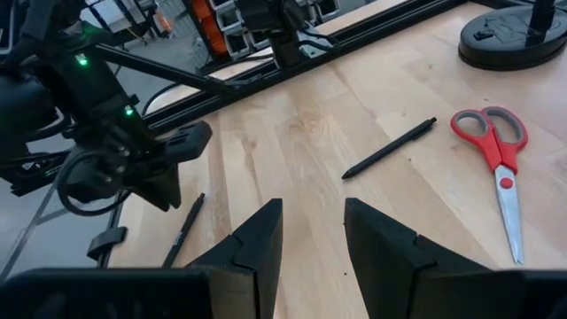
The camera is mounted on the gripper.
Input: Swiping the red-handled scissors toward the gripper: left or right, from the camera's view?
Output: left
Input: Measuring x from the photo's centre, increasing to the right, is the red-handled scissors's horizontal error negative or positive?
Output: positive
